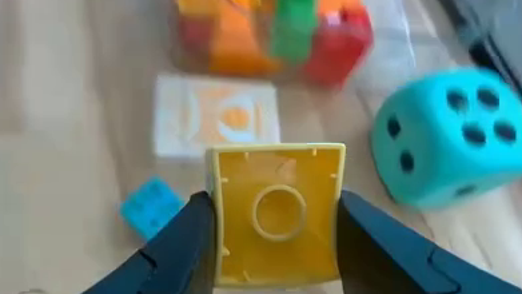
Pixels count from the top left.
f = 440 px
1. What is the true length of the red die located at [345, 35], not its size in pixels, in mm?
~65 millimeters.
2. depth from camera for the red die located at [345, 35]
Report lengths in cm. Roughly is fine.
~32 centimeters.
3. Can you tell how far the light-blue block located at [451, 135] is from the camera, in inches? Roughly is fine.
~11 inches.
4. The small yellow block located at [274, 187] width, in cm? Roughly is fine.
~3 centimeters.
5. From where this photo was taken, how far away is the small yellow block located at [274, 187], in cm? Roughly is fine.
~10 centimeters.
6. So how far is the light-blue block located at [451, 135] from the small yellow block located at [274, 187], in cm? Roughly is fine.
~22 centimeters.
